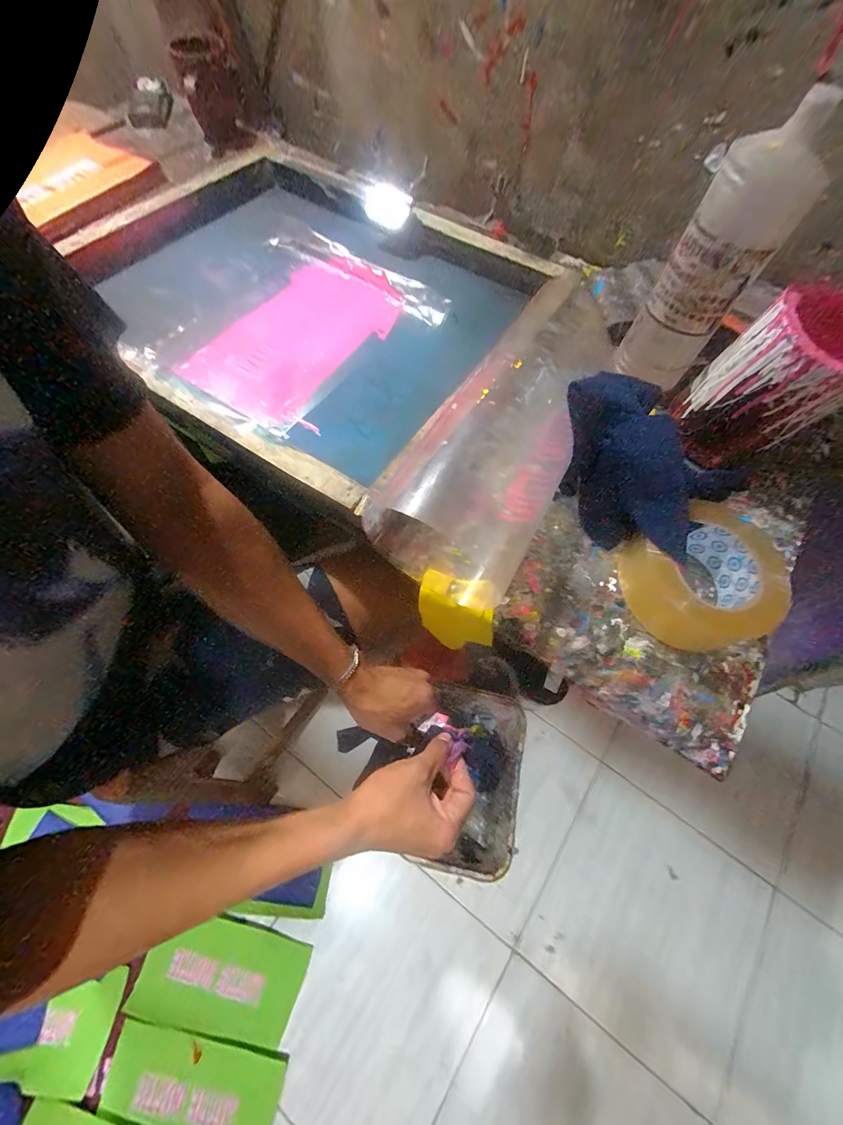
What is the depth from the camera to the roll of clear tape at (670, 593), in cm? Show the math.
Opposite edges: (616, 574), (789, 574)
Actual size parallel to the image plane ≈ 15.2 cm
Apparent size = 789 − 616 = 173 px
Focal length ≈ 400 px
Distance from the camera = focal length × actual size ÷ apparent size = 400 × 15.2 ÷ 173 = 35.1 cm
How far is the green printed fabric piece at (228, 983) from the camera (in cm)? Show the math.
Opposite edges: (143, 958), (298, 996)
Actual size parallel to the image plane ≈ 29.1 cm
Apparent size = √((298 − 143)² + (996 − 958)²) = 160 px
Distance from the camera = focal length × actual size ÷ apparent size = 400 × 29.1 ÷ 160 = 72.8 cm
